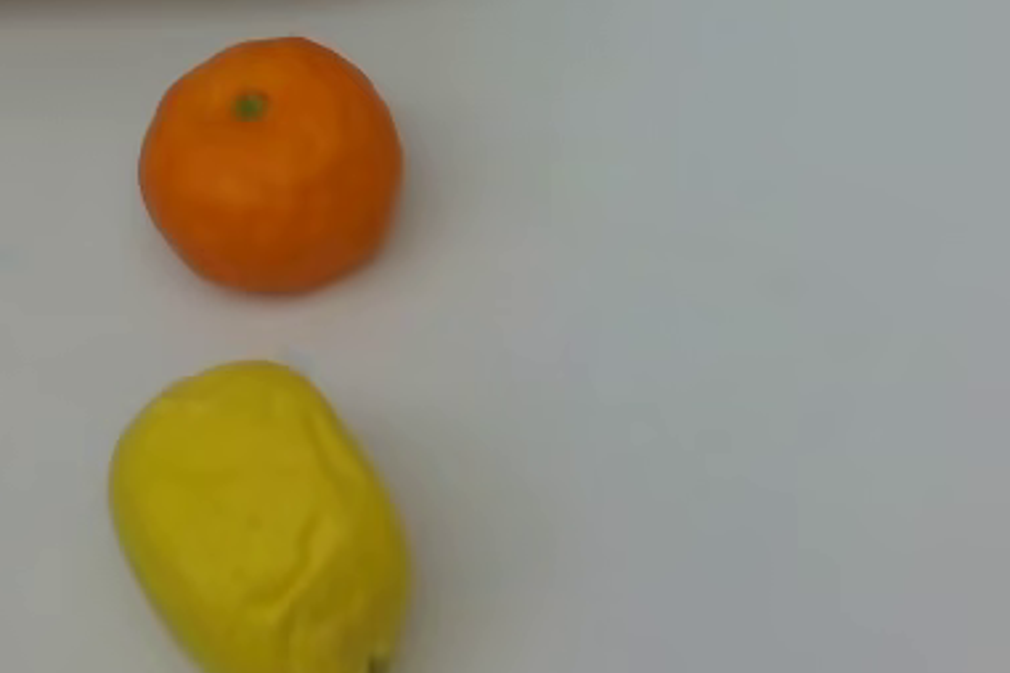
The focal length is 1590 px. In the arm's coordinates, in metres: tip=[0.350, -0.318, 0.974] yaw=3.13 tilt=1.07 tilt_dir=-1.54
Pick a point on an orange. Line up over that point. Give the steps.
Orange: at (269, 165)
Spot straight below the gripper: below the image
Offset right in the image ≈ -0.067 m
Offset up in the image ≈ 0.204 m
Image right, in the arm's axes = (cos(yaw), sin(yaw)) = (cos(3.13), sin(3.13)) = (-1.000, 0.012)
Image up, in the arm's axes = (-sin(yaw), cos(yaw)) = (-0.012, -1.000)
Move = offset right × image right + offset up × image up = -0.067 × (-1.000, 0.012) + 0.204 × (-0.012, -1.000) = (0.065, -0.205) m
Target = tip + move = (0.350, -0.318) + (0.065, -0.205) = (0.415, -0.523) m
Length of the move = √(0.065² + (-0.205)²) = 0.215 m
Lined up already (within 0.02 m)? 0.215 ≥ 0.02, so no
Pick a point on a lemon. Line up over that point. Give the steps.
Lemon: at (261, 528)
Spot straight below the gripper: below the image
Offset right in the image ≈ -0.062 m
Offset up in the image ≈ 0.100 m
Image right, in the arm's axes = (cos(yaw), sin(yaw)) = (cos(3.13), sin(3.13)) = (-1.000, 0.012)
Image up, in the arm's axes = (-sin(yaw), cos(yaw)) = (-0.012, -1.000)
Move = offset right × image right + offset up × image up = -0.062 × (-1.000, 0.012) + 0.100 × (-0.012, -1.000) = (0.061, -0.101) m
Target = tip + move = (0.350, -0.318) + (0.061, -0.101) = (0.411, -0.419) m
Length of the move = √(0.061² + (-0.101)²) = 0.118 m
Lined up already (within 0.02 m)? 0.118 ≥ 0.02, so no
